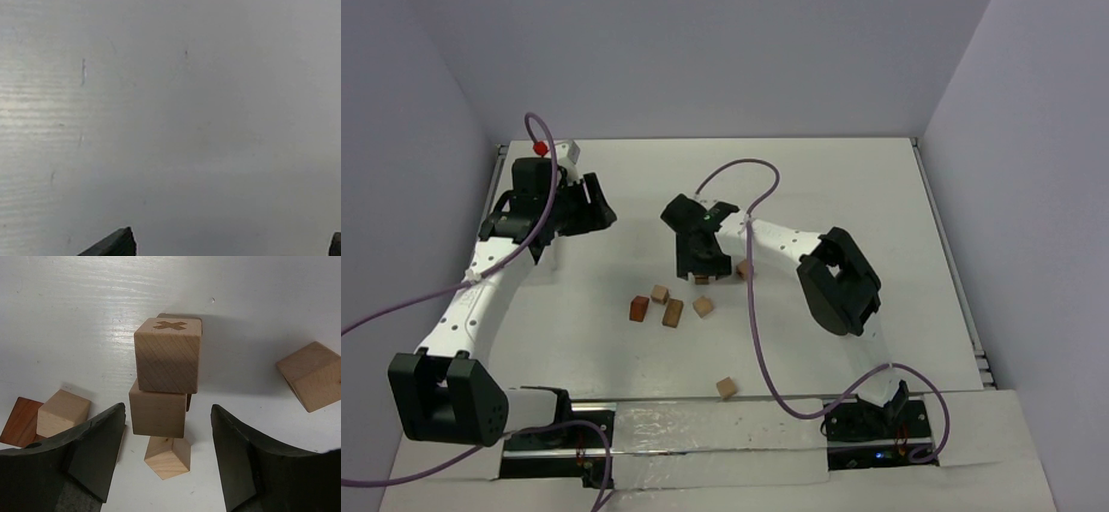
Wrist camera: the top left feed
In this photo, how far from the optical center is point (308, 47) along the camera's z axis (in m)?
0.359

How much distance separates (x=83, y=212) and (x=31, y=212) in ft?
0.097

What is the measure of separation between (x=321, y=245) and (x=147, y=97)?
6.25 inches

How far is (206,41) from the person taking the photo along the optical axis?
1.136 feet

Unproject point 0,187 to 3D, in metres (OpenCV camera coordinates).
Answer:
(-0.098, 0.036, 0.320)

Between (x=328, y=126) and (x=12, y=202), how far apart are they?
8.36 inches

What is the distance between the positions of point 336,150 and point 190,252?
4.95 inches

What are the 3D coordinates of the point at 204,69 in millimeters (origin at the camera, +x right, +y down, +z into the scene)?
(23, -38, 345)

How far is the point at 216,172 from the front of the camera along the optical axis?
343mm

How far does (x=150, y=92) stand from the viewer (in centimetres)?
33.8

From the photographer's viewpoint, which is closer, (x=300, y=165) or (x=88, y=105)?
(x=88, y=105)

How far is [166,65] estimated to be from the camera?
341mm

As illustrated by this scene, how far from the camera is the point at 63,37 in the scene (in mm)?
331

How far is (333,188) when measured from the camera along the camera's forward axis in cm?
35.7

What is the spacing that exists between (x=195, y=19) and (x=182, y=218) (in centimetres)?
12.9

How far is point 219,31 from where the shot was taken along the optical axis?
0.348 metres

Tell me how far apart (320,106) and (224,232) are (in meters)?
0.111

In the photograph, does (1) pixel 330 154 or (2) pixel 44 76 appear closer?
(2) pixel 44 76

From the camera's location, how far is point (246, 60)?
35.1cm

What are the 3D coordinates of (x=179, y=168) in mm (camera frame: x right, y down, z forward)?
(7, 26, 339)

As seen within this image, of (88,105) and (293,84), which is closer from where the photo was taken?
(88,105)
